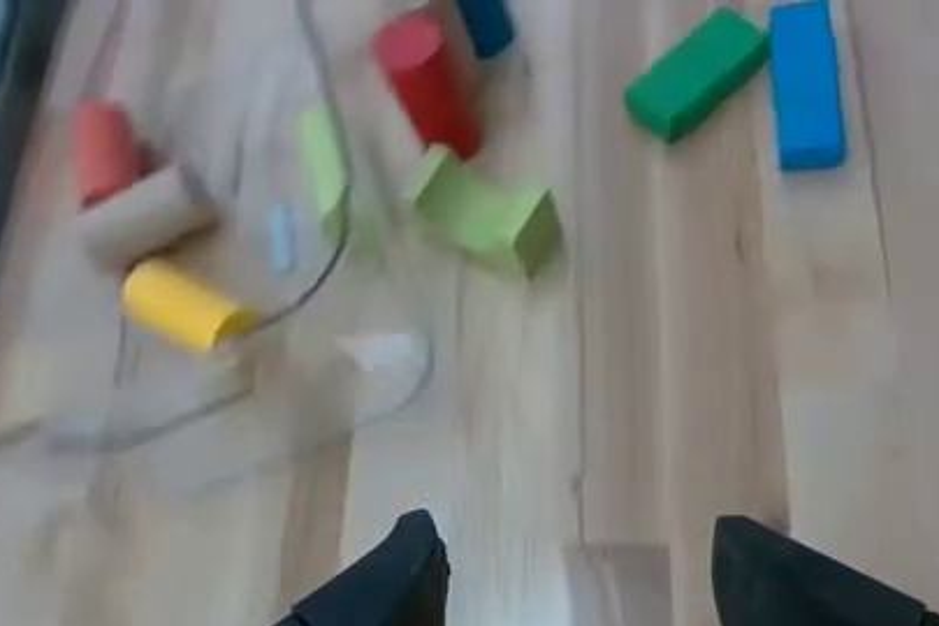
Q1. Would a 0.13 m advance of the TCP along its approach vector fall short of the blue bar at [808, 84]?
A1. yes

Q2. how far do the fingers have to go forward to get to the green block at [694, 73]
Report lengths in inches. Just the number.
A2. 10.2

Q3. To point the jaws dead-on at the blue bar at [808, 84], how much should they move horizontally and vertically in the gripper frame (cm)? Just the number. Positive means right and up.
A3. (11.2, 8.2)

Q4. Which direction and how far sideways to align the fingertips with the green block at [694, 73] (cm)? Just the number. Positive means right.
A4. 6.8

